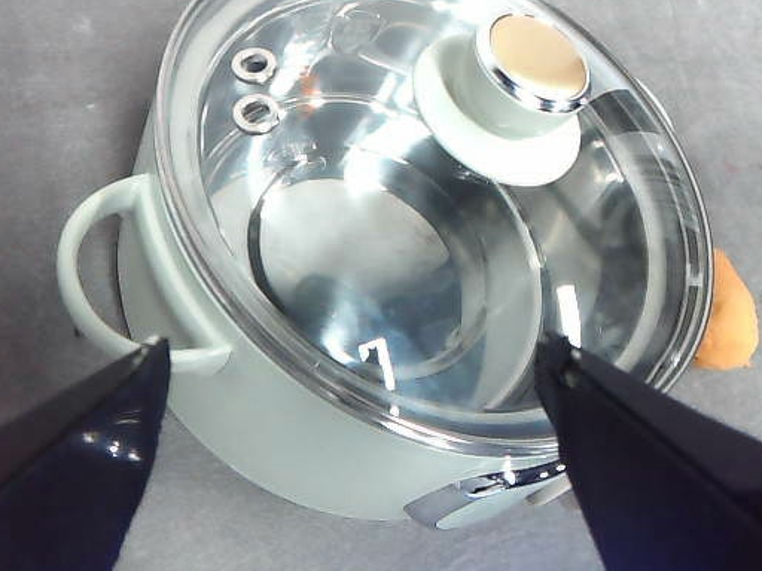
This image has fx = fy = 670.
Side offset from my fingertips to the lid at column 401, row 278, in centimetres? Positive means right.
+2.6
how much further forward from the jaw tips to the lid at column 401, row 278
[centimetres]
23.1
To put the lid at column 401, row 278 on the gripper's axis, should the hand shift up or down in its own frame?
down
